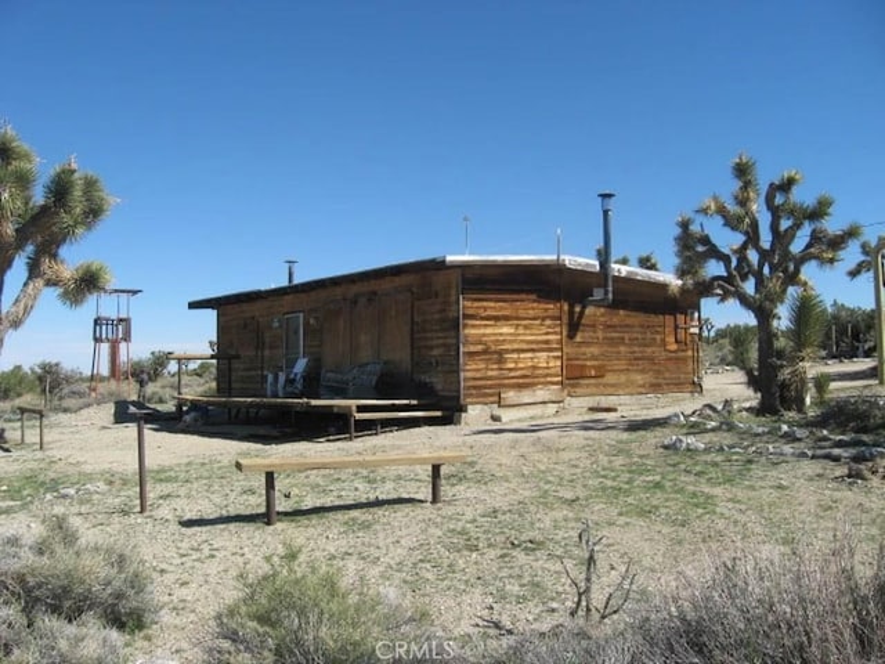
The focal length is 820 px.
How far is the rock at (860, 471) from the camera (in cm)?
805.5
